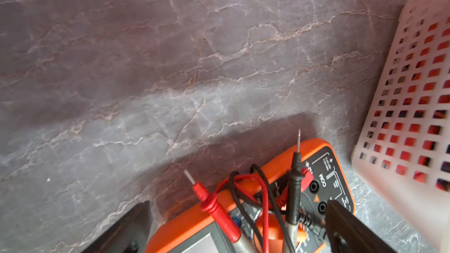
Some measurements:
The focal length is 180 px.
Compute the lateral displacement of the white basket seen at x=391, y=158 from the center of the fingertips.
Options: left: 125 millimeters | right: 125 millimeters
right: 125 millimeters
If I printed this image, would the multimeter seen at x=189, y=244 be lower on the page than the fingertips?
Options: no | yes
yes
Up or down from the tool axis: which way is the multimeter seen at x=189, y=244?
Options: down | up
down
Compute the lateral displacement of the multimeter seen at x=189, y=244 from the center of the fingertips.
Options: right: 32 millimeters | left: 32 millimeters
left: 32 millimeters
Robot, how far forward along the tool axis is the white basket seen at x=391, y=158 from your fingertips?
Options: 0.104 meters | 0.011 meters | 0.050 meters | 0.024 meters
0.050 meters
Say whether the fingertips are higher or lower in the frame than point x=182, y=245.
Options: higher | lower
higher
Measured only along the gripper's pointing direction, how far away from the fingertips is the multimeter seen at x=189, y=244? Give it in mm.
8 millimeters
